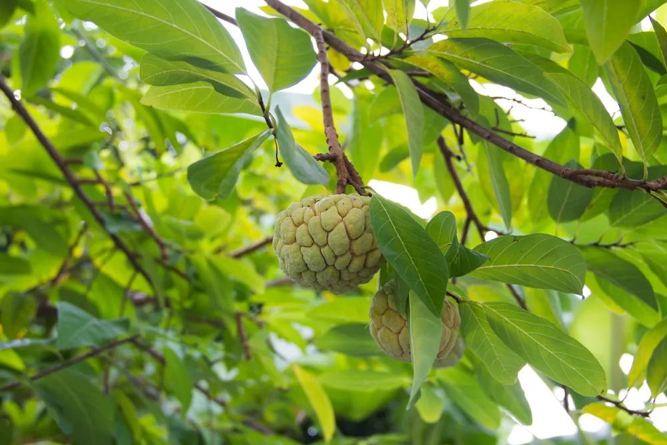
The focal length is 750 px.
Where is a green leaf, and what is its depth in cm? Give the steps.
Pixel: (497, 65)
Endpoints: (435, 43), (562, 95)
Size in pixels = √((562 − 435)² + (95 − 43)²) = 137 px
Physical size ≈ 9.3 cm
Distance = focal length × physical size ÷ size in pixels = 750 × 9.3 ÷ 137 = 50.9 cm
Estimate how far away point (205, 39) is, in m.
0.466
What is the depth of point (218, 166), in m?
0.496
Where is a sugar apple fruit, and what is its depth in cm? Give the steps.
Pixel: (328, 243)
Endpoints: (275, 229), (383, 257)
Size in pixels = √((383 − 275)² + (257 − 229)²) = 112 px
Physical size ≈ 7.4 cm
Distance = focal length × physical size ÷ size in pixels = 750 × 7.4 ÷ 112 = 49.6 cm
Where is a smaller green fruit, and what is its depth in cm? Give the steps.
Pixel: (400, 334)
Endpoints: (368, 313), (465, 348)
Size in pixels = √((465 − 368)² + (348 − 313)²) = 103 px
Physical size ≈ 6.9 cm
Distance = focal length × physical size ÷ size in pixels = 750 × 6.9 ÷ 103 = 50.2 cm
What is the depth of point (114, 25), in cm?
45.1
